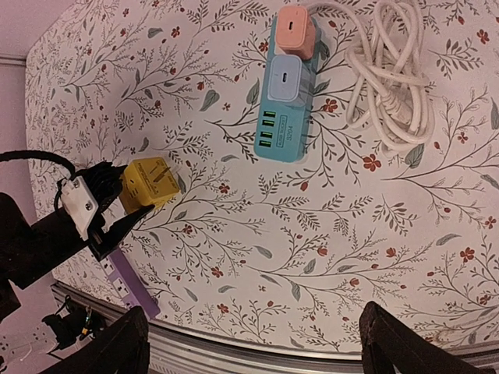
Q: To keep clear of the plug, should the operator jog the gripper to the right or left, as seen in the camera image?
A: right
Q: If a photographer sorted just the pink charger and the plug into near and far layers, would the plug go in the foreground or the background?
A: the background
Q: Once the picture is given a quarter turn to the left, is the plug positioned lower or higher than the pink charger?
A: lower
